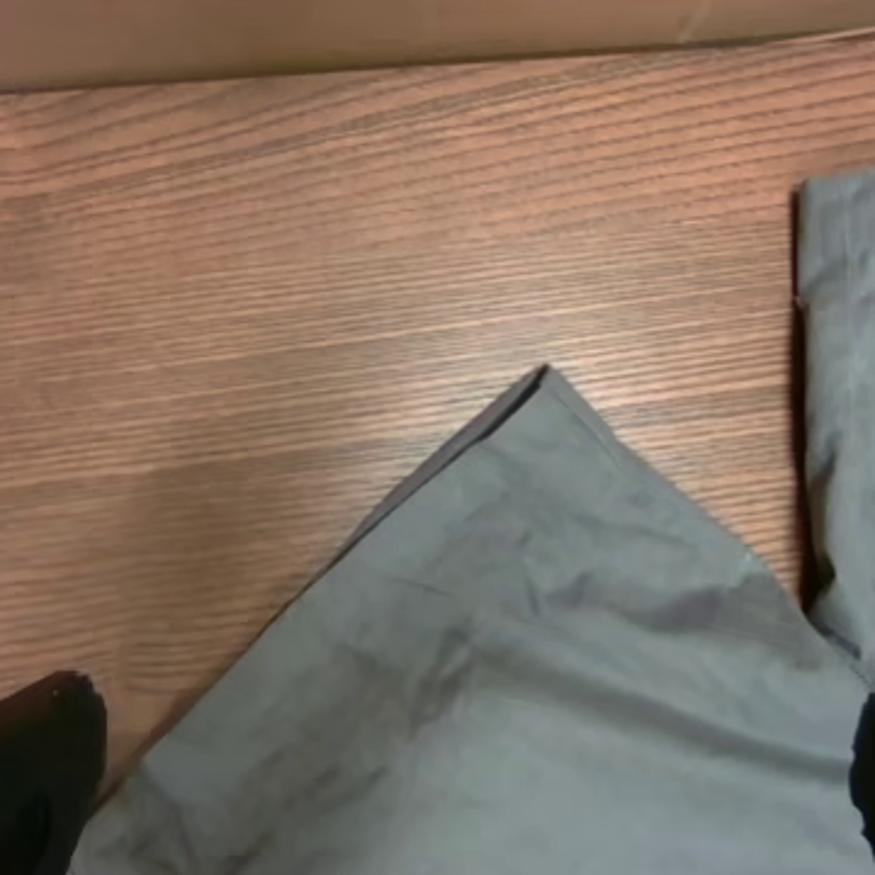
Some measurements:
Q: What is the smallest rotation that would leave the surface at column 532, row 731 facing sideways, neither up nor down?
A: 90 degrees
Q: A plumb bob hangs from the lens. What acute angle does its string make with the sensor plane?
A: 83 degrees
